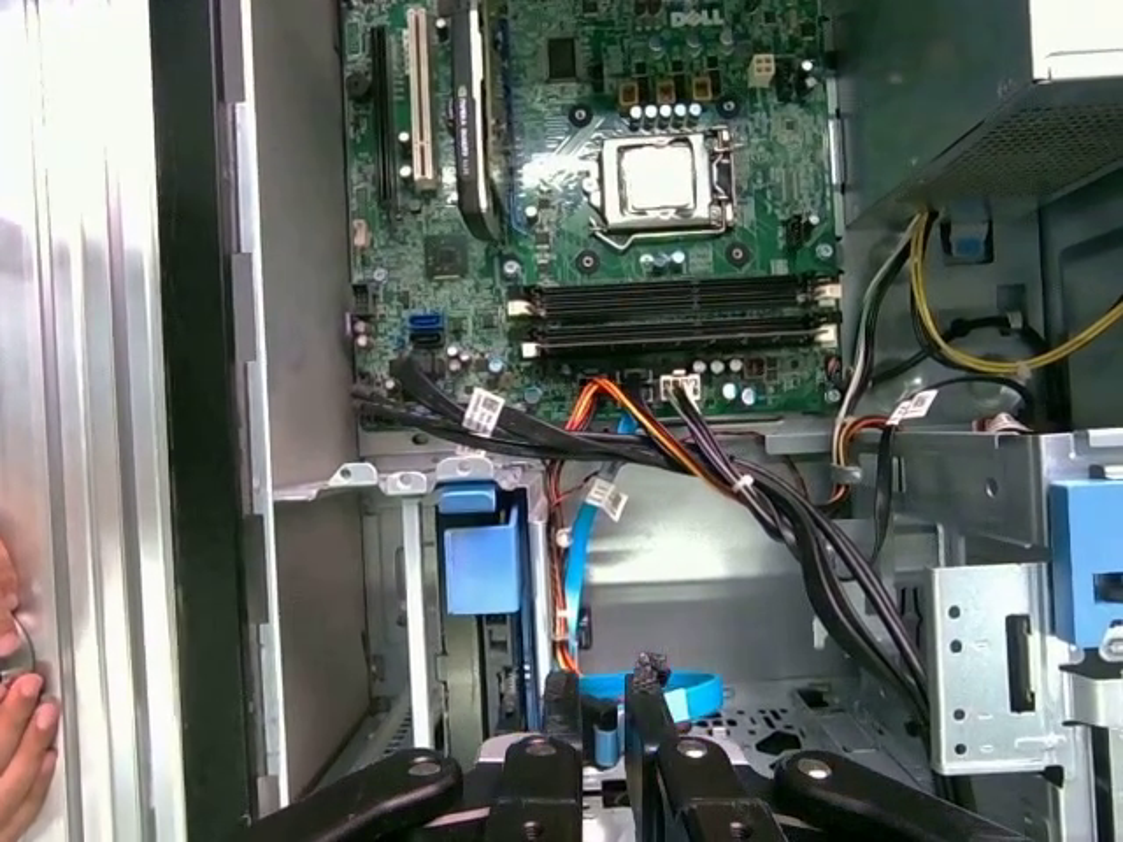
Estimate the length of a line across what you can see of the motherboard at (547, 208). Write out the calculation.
Actual size ≈ 24.4 cm
Edges: (349, 211), (832, 206)
Apparent size = √((832 - 349)² + (211 - 206)²) = 483 px
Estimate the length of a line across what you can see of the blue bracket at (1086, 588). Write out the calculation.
Actual size ≈ 4.6 cm
Edges: (1086, 481), (1086, 648)
Apparent size = 648 - 481 = 167 px
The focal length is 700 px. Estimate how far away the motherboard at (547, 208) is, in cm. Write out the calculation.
Depth = focal length · actual size / apparent size = 700 · 24.4 / 483 = 35.4 cm
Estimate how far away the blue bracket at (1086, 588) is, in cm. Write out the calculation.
Depth = focal length · actual size / apparent size = 700 · 4.6 / 167 = 19.3 cm
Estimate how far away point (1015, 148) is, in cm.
25.6
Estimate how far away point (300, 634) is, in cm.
26.9
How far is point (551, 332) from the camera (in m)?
0.339
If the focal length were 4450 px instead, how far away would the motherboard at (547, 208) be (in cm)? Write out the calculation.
Depth = focal length · actual size / apparent size = 4450 · 24.4 / 483 = 224.8 cm
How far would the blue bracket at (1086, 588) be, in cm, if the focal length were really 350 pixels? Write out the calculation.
Depth = focal length · actual size / apparent size = 350 · 4.6 / 167 = 9.6 cm
